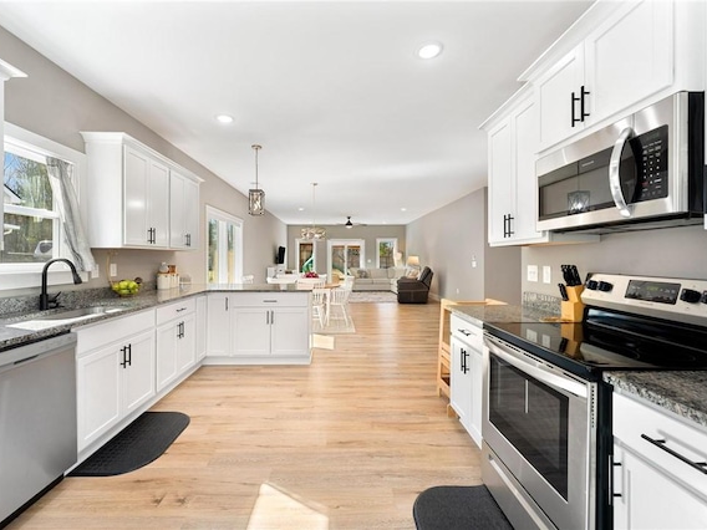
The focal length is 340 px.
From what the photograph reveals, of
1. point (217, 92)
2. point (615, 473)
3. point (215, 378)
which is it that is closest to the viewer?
point (615, 473)

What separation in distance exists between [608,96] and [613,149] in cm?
28

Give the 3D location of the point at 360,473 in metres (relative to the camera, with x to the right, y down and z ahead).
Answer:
(0.03, 1.23, 2.03)

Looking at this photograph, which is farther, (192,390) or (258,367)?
(258,367)

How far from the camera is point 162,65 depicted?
2.45 metres

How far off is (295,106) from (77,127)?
1.80 m

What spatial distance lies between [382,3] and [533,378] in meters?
2.06

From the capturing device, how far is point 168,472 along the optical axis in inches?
78.3

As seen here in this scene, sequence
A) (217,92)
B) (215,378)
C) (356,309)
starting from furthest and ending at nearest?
1. (356,309)
2. (215,378)
3. (217,92)

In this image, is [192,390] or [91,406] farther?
[192,390]

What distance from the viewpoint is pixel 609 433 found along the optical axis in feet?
3.69

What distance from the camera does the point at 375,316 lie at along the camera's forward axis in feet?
24.5

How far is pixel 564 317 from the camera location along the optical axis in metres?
2.06

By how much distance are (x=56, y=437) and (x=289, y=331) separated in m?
2.36

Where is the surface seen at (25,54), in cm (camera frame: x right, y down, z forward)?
(-221, -142, 222)

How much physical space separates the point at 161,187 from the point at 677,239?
13.0 feet

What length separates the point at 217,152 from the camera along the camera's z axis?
4.50 meters

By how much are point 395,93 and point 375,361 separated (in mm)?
2927

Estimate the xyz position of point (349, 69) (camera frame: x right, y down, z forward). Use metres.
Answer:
(-0.04, -1.46, 2.56)

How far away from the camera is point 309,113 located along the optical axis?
3.34m

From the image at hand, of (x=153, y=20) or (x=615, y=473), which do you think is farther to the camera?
(x=153, y=20)

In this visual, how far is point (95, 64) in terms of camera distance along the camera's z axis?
96.1 inches

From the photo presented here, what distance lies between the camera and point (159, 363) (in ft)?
9.45
